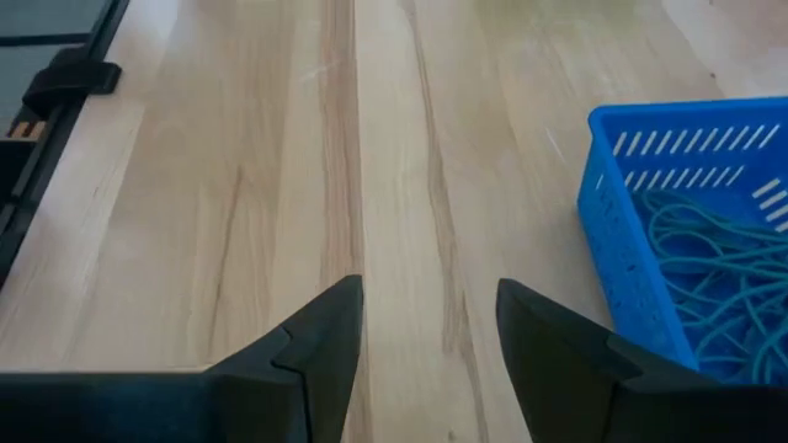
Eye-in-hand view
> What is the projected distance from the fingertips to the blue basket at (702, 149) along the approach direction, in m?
0.093 m
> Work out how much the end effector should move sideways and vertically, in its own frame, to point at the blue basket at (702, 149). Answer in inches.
right by 5.3 in / up by 0.9 in
